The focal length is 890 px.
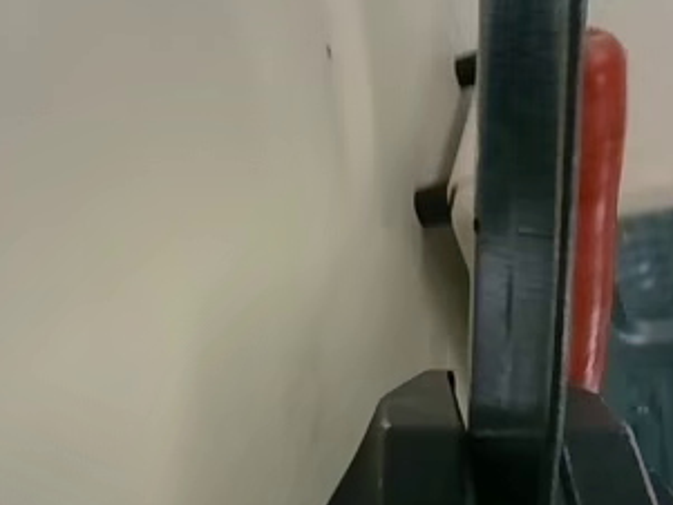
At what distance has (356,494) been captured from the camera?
6.9 centimetres

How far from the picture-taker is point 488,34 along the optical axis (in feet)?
0.21

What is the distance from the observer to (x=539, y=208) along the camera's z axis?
61 mm

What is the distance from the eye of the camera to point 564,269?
61 millimetres

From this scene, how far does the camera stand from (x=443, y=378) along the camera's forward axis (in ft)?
0.28

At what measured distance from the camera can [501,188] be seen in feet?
0.20

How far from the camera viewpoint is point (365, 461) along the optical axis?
7.2 cm

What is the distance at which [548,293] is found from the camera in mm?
61

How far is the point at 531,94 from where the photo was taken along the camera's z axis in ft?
0.20
